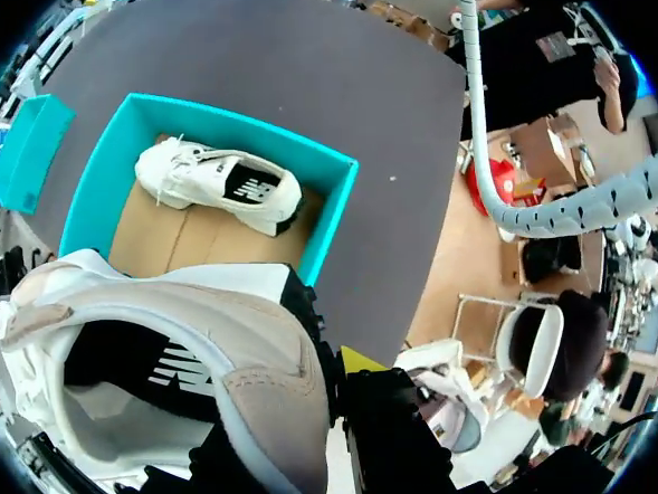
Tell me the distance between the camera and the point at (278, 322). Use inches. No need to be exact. 3 inches
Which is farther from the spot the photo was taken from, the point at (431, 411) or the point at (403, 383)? The point at (431, 411)
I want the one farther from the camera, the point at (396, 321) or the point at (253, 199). The point at (396, 321)
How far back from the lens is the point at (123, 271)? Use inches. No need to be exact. 12 inches
